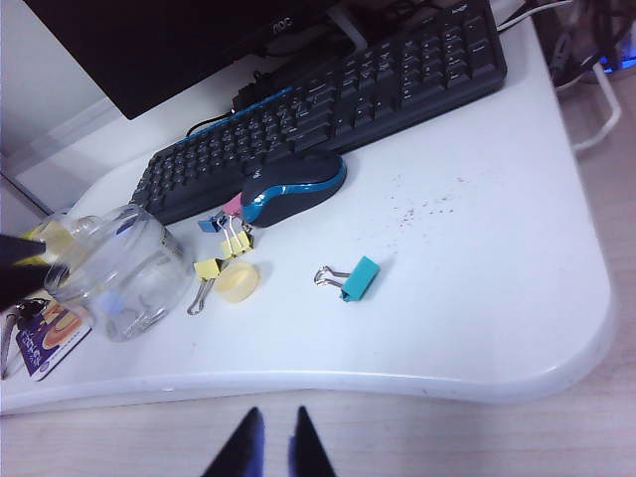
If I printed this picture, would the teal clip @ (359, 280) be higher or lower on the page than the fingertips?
Higher

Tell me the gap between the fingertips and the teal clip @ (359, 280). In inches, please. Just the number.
6.7

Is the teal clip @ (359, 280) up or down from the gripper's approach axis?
down

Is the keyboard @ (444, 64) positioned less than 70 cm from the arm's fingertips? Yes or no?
Yes

